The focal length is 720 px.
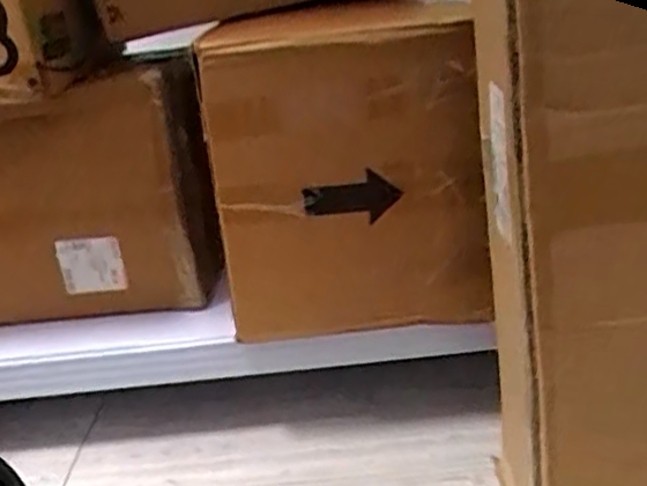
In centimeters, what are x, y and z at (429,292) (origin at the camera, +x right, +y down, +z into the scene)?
(12.1, 5.6, 82.3)

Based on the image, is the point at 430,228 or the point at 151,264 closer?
the point at 430,228

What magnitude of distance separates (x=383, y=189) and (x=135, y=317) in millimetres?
383

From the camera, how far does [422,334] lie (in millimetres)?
846

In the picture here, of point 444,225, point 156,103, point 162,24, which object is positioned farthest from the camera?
point 162,24

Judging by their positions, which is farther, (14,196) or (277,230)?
(14,196)

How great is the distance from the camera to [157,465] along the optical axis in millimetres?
881

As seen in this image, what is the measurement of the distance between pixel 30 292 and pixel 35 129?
212 millimetres

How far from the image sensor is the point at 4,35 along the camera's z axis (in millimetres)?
736

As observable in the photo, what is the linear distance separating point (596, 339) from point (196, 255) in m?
0.542

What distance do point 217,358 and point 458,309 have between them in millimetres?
292

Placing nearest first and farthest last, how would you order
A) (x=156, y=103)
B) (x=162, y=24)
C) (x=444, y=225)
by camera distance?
(x=444, y=225), (x=156, y=103), (x=162, y=24)

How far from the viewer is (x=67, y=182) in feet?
3.001

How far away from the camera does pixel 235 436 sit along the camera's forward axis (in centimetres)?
90.5

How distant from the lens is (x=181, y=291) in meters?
0.949

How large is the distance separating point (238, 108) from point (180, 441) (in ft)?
1.403

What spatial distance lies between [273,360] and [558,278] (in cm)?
41.9

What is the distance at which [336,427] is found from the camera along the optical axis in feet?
3.076

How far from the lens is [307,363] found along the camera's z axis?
0.887 m

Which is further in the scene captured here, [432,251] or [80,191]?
[80,191]

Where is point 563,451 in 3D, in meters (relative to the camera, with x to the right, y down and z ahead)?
(0.204, 0.177, 0.610)

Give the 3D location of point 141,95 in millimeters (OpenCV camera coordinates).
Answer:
(-218, -177, 868)

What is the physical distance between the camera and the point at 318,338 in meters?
0.857
